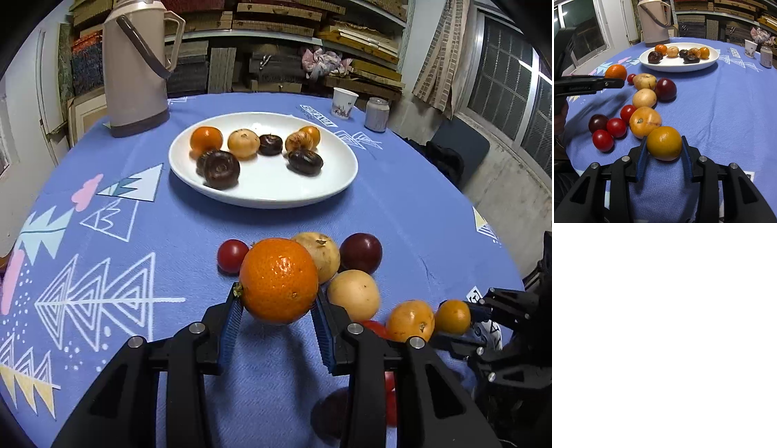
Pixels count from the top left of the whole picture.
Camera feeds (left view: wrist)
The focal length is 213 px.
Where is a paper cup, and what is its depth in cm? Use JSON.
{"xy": [343, 103], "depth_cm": 48.3}
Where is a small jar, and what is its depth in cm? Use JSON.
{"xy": [377, 114], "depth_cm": 45.5}
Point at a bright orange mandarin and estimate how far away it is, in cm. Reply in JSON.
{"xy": [279, 280], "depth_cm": 9.3}
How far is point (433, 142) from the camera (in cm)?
88.6
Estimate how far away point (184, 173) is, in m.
0.228
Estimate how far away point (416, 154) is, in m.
0.438
